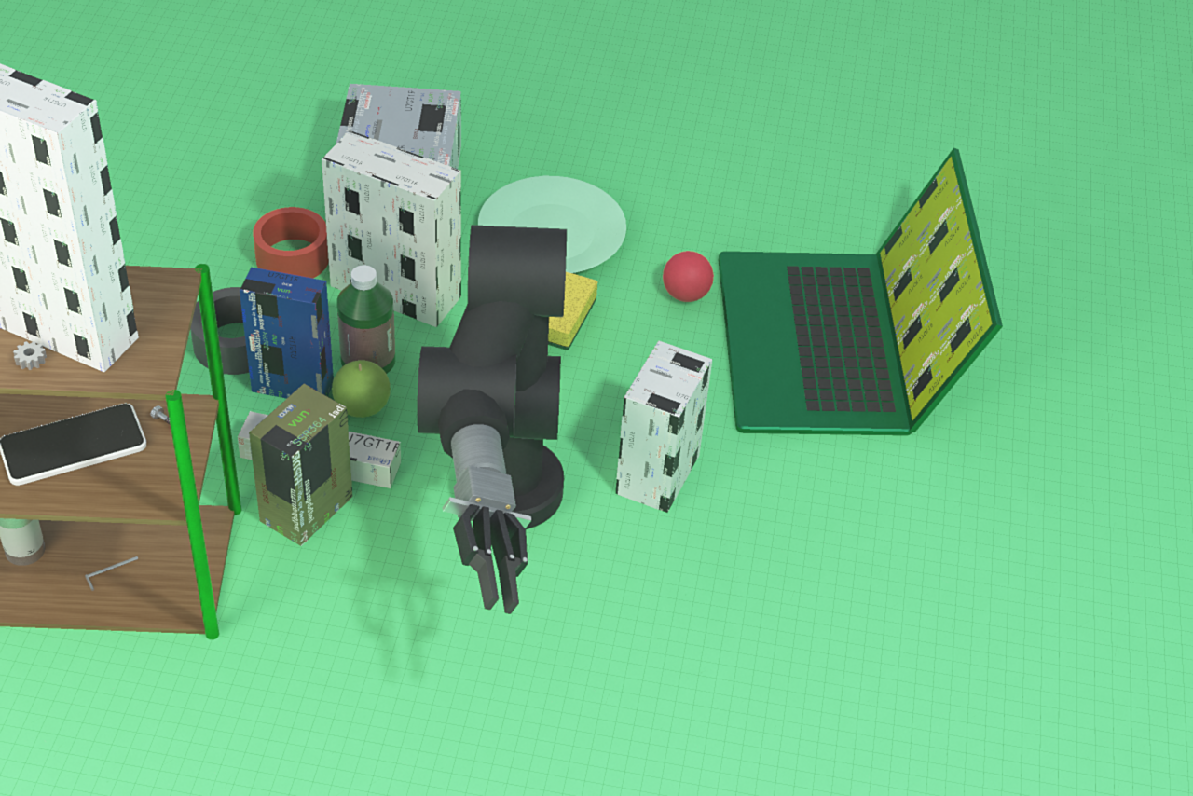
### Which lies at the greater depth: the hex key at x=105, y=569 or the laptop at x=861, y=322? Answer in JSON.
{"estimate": "laptop"}

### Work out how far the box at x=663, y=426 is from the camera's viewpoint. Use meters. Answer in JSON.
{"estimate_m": 2.12}

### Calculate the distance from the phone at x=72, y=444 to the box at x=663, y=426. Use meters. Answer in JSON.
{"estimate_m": 0.64}

